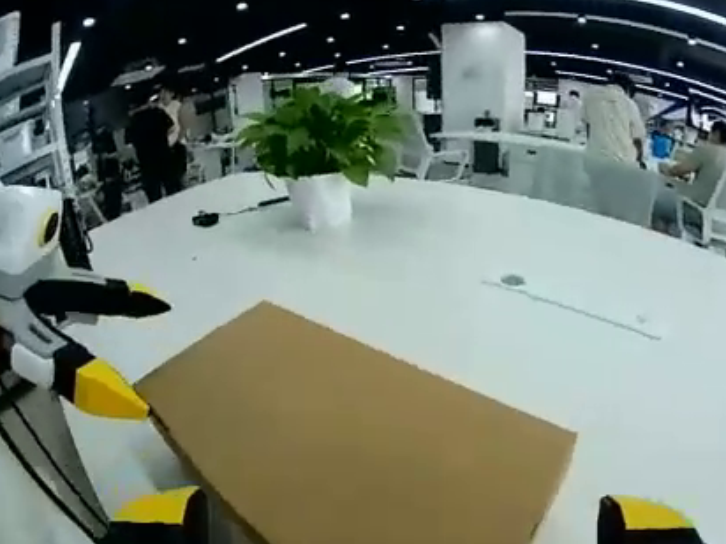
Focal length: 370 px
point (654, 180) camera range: 919 mm
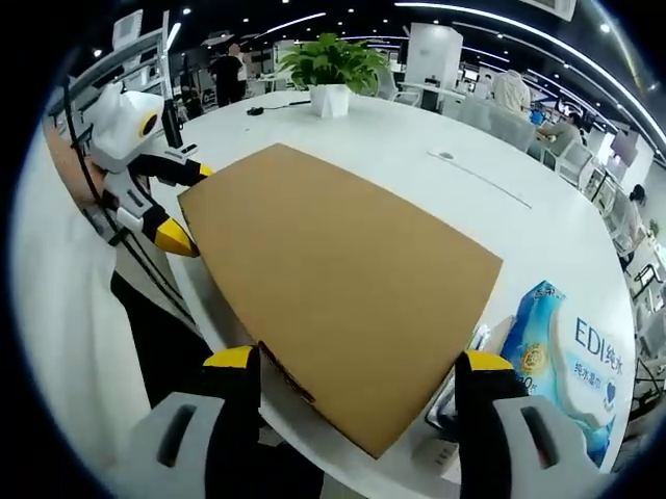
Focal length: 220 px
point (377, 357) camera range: 95 mm
